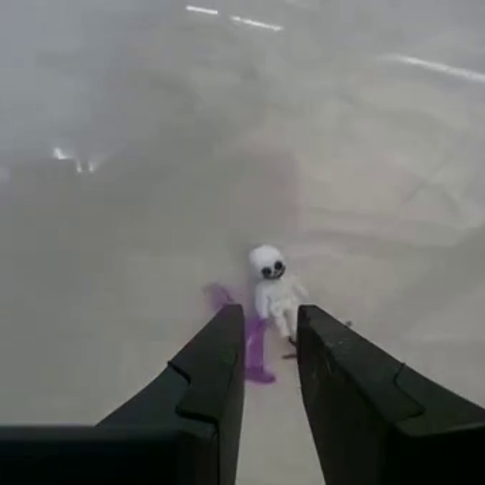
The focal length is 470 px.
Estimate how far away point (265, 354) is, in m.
0.19
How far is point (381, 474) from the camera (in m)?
0.07
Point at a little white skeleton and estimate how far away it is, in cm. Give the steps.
Pixel: (279, 289)
Edge pixels: (256, 310), (298, 280)
Size in the image = sqrt((298 - 256)^2 + (310 - 280)^2) = 52 px
Physical size ≈ 2.0 cm
Distance = focal length * physical size / size in the image = 470 * 2.0 / 52 = 18.1 cm
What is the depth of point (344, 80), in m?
0.17
